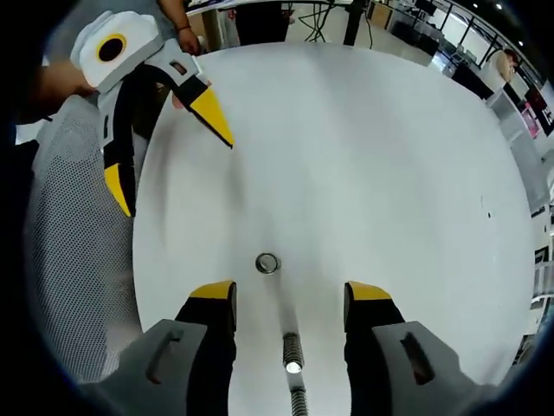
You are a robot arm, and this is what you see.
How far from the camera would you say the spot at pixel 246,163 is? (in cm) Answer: 20.8 cm
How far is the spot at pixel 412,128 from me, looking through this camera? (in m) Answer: 0.240 m
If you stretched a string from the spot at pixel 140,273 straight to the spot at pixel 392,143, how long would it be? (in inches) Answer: 15.0 in
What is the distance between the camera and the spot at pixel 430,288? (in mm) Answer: 156 mm
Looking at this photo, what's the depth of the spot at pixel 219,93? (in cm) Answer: 25.8 cm
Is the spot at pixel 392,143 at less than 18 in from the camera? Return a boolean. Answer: True
